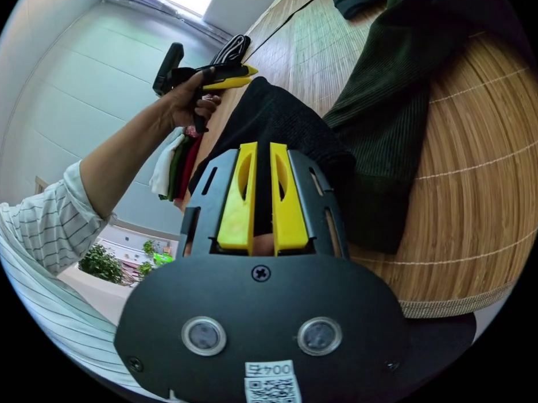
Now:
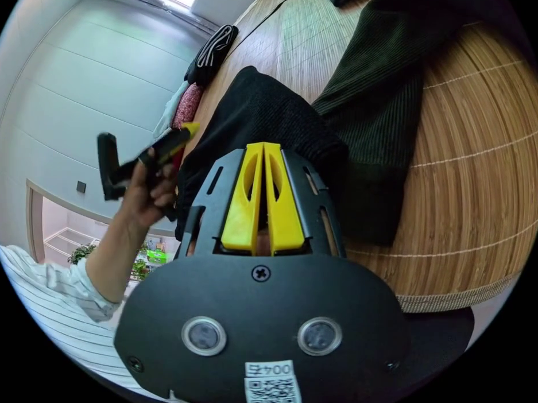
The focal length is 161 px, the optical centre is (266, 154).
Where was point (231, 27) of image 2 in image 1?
[243, 37]
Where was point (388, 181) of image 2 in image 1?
[393, 193]
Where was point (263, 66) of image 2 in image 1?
[275, 78]
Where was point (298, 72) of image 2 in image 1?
[310, 85]
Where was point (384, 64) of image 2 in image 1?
[392, 79]
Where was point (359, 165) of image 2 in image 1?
[367, 177]
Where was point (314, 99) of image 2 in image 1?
[325, 112]
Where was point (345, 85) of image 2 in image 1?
[355, 99]
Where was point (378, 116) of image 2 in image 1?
[386, 131]
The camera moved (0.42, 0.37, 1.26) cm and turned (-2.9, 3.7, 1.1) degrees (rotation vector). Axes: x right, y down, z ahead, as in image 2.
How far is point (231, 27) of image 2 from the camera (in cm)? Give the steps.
In image 1: (243, 37)
Lens distortion: too large to triangulate
Depth by eye ≈ 98.1 cm
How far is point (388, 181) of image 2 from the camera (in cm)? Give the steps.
In image 1: (393, 193)
Lens distortion: too large to triangulate
Depth by eye ≈ 12.3 cm
